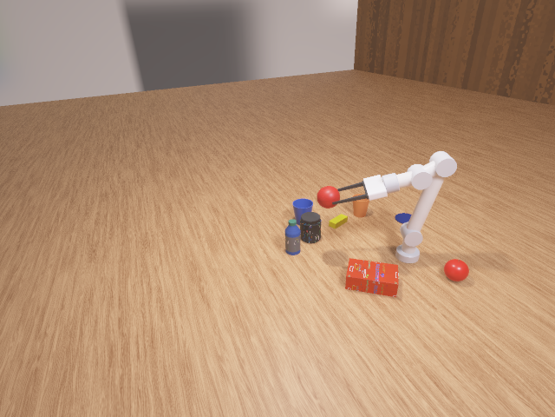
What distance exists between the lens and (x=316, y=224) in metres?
1.355

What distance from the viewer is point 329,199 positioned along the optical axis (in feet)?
3.789

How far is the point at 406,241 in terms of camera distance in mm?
1219

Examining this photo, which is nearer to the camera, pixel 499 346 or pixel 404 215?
pixel 499 346

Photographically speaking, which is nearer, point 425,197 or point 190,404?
point 190,404

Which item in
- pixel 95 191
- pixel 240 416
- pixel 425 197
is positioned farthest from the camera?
pixel 95 191

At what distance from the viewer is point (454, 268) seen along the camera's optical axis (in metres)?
1.135

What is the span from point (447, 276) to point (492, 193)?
2.666ft

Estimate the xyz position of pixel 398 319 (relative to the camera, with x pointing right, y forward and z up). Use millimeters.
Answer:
(368, 1032, -336)

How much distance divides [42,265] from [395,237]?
1421 mm

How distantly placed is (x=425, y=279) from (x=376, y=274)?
0.633 ft

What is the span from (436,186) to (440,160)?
0.302 ft

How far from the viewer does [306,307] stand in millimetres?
1088

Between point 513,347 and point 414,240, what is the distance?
0.418 m

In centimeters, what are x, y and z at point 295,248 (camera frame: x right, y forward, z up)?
(6.9, 131.7, -15.3)

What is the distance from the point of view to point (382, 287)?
3.630 feet

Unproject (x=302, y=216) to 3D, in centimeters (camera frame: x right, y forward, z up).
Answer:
(10.0, 137.8, -3.3)

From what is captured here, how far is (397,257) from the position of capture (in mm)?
1279

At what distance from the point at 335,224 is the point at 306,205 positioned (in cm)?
16.1

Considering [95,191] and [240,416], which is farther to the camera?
[95,191]

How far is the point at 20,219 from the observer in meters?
1.681

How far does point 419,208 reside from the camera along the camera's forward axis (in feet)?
3.843

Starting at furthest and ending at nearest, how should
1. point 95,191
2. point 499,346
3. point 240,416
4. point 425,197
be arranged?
point 95,191 → point 425,197 → point 499,346 → point 240,416
